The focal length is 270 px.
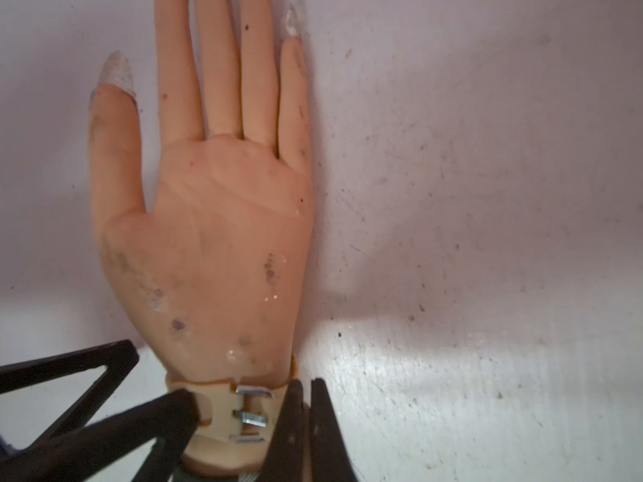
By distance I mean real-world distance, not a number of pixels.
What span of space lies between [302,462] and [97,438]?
0.07 meters

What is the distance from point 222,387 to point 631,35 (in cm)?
18.5

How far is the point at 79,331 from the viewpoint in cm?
18.3

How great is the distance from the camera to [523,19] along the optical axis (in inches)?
3.97

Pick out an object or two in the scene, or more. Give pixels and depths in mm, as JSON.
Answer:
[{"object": "watch", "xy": [215, 405], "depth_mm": 104}]

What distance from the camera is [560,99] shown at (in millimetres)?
100

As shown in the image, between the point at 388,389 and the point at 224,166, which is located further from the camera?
the point at 388,389

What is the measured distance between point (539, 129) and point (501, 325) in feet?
0.24

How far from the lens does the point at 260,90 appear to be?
11.2cm

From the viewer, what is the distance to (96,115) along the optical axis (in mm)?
102

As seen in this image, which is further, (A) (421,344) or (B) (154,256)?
(A) (421,344)

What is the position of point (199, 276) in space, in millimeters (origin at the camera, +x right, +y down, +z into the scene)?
(-47, 13, 102)

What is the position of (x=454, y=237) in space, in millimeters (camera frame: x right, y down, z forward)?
(55, -1, 114)

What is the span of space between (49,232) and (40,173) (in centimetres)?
3.7

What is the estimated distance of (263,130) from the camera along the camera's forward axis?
11.2cm

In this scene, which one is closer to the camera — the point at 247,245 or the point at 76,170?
the point at 247,245

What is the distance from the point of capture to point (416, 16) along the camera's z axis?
11.0cm

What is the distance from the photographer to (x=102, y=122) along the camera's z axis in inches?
3.97
